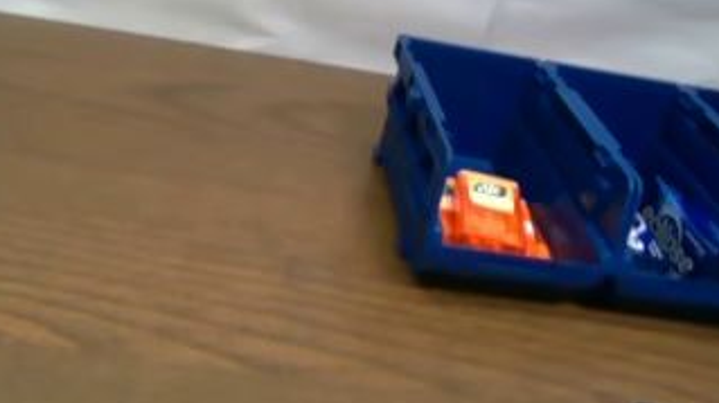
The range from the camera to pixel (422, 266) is 385 millimeters.
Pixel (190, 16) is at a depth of 573 millimeters.
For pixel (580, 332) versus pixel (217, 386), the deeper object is pixel (580, 332).
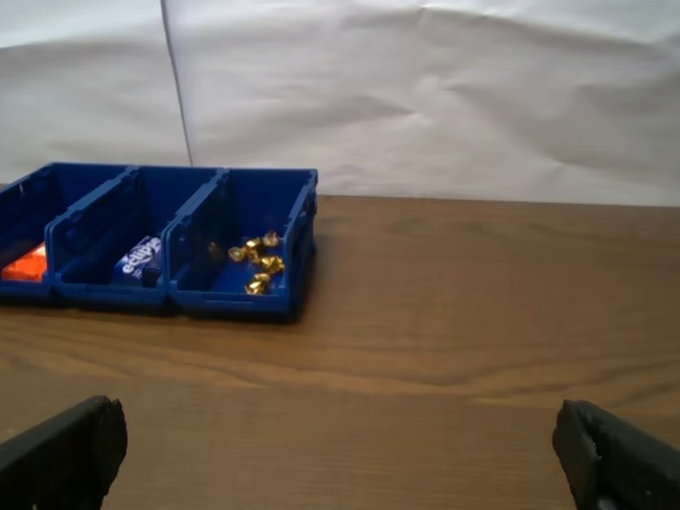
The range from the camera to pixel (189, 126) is 587 millimeters.
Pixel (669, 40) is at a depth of 479 millimeters.
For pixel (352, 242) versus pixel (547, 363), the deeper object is pixel (352, 242).
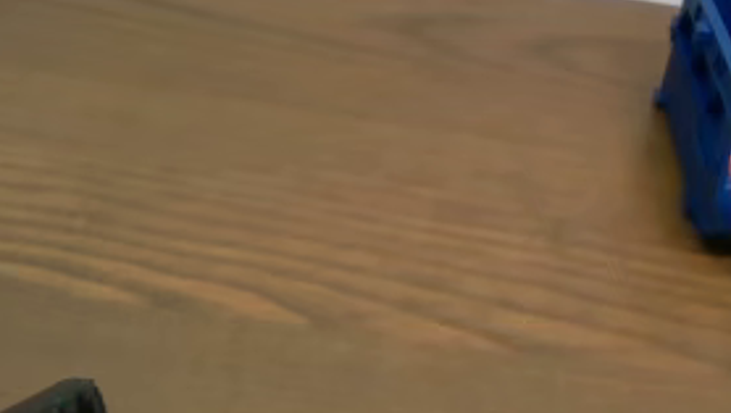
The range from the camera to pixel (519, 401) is 305 millimeters.
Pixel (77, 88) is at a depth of 441 millimeters.
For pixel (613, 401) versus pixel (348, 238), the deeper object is pixel (348, 238).
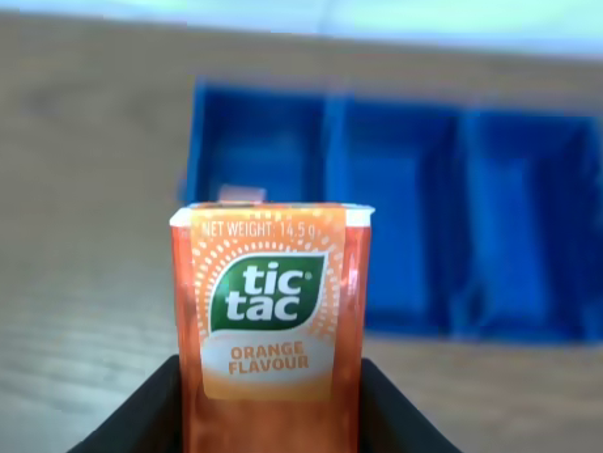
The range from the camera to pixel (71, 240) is 317 millimeters.
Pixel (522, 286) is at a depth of 364 millimeters.
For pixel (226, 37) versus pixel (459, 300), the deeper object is pixel (226, 37).
